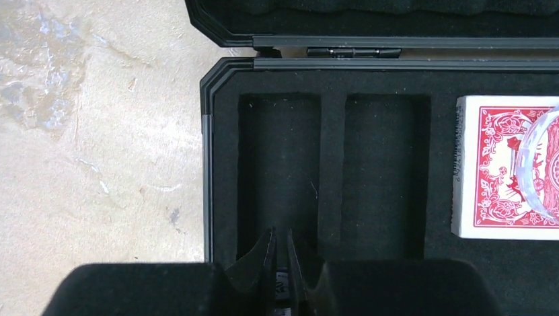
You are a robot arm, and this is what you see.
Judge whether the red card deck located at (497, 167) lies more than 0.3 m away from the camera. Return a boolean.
False
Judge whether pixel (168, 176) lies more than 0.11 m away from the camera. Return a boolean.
True
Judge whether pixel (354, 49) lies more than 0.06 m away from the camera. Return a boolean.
True
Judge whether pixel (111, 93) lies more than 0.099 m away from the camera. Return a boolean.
True
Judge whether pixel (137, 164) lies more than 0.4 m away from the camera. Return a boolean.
False
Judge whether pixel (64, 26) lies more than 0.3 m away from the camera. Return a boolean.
False
